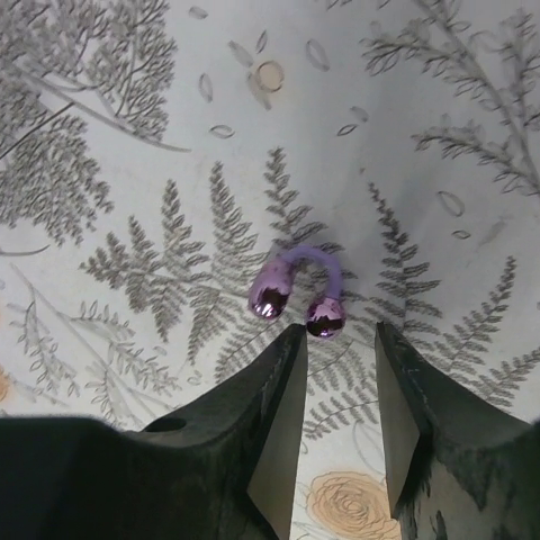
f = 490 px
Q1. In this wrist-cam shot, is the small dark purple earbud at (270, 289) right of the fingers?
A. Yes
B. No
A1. B

